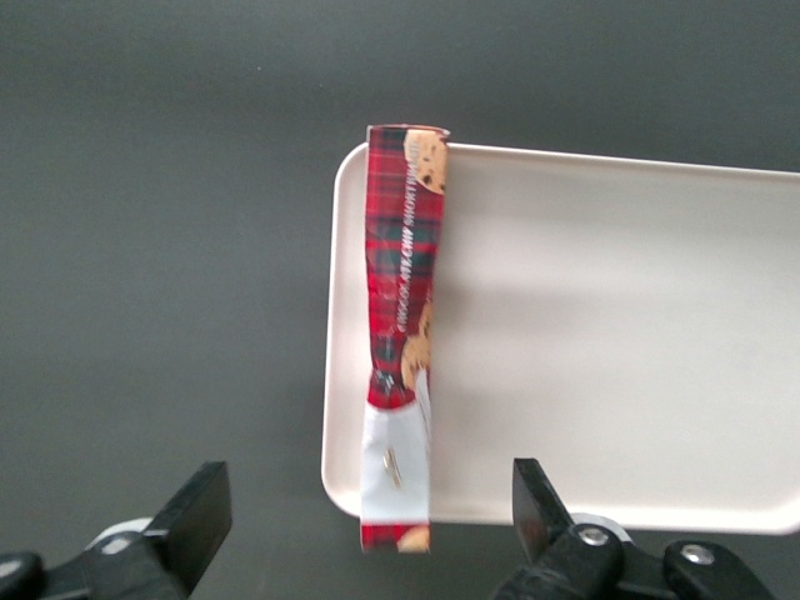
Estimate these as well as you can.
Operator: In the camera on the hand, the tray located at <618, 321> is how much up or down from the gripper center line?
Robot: up by 1.3 centimeters
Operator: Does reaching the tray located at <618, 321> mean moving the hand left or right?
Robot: right
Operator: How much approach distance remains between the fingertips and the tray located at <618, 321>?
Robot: roughly 17.4 centimeters
